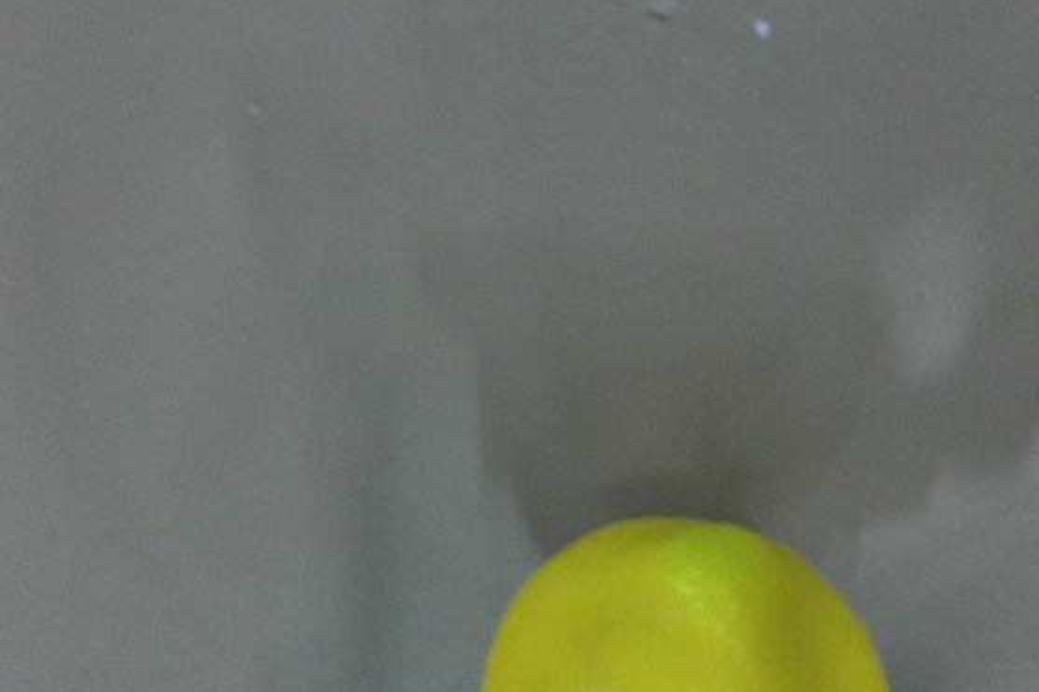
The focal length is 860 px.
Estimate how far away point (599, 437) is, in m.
0.164
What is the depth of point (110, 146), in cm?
15.6
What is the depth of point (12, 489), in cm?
18.8
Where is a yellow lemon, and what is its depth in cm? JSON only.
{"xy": [687, 627], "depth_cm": 12.5}
